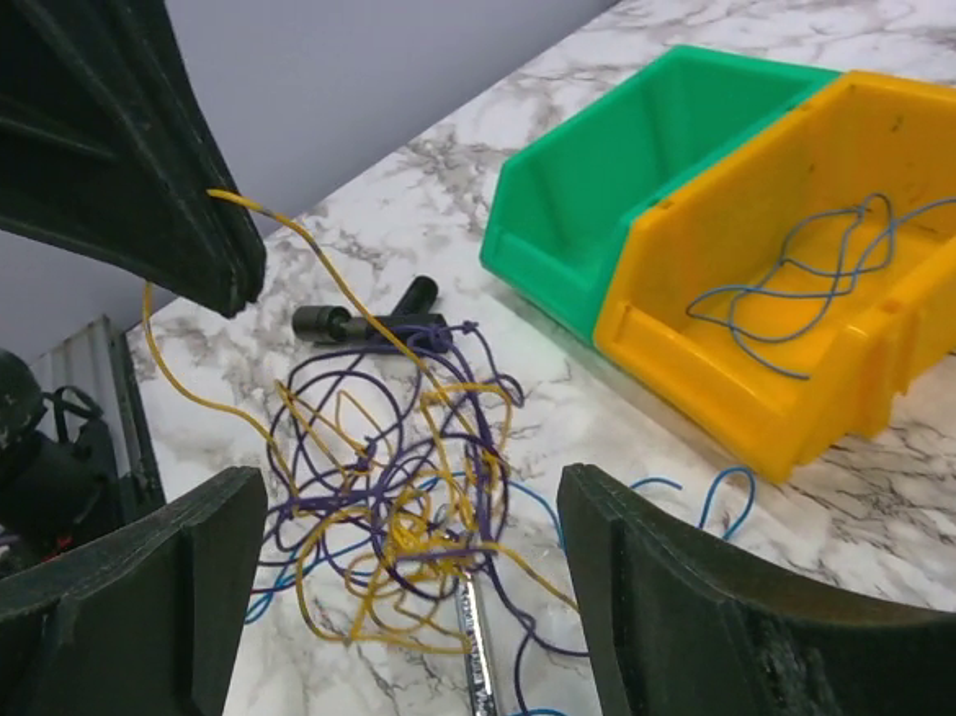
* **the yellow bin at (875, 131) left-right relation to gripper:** Right.
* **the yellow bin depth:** 31.3 cm.
